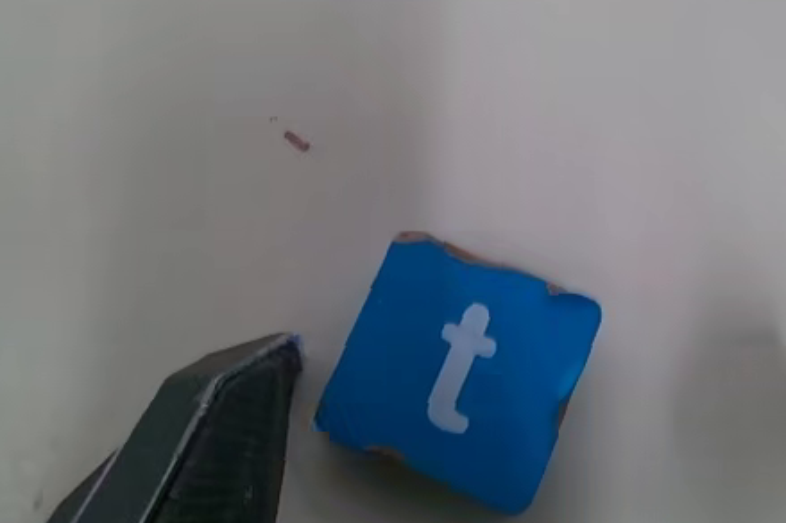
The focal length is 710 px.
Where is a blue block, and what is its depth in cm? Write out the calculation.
Pixel: (466, 353)
Endpoints: (355, 325), (562, 411)
Apparent size = sqrt((562 - 355)^2 + (411 - 325)^2) = 224 px
True size ≈ 3.0 cm
Depth = focal length * true size / apparent size = 710 * 3.0 / 224 = 9.5 cm
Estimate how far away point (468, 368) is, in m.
0.095
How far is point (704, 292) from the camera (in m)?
0.109
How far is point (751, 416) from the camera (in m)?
0.105
